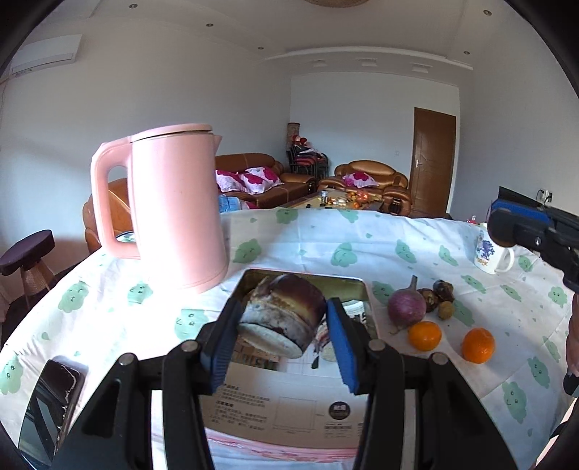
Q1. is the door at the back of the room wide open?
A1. no, it's closed

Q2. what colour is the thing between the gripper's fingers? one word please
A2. brown

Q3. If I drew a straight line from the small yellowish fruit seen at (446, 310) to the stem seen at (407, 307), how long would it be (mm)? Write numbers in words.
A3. Eighty-two millimetres.

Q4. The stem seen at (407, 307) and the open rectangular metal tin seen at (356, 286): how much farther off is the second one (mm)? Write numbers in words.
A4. Thirty-eight millimetres.

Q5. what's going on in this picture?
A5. a black gripper is over a table with a leaf-print cloth, a pink pitcher-like container, an open box, a phone, a mug and some fruit, with brown sofas and a wooden door behind.

